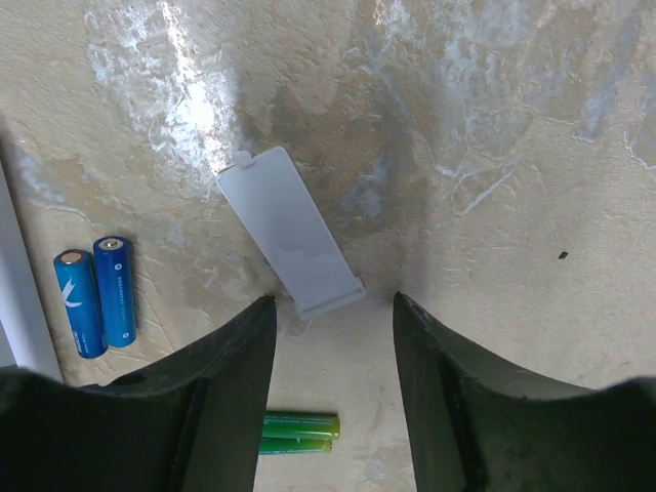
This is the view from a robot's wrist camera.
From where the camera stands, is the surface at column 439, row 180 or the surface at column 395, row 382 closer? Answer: the surface at column 439, row 180
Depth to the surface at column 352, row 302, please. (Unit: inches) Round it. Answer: approx. 6 inches
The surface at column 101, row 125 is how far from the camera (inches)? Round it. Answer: approx. 4 inches
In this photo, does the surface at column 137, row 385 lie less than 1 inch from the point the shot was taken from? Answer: nope
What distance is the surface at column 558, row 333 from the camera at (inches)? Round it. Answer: approx. 7 inches
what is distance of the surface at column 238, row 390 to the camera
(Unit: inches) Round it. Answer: approx. 4 inches
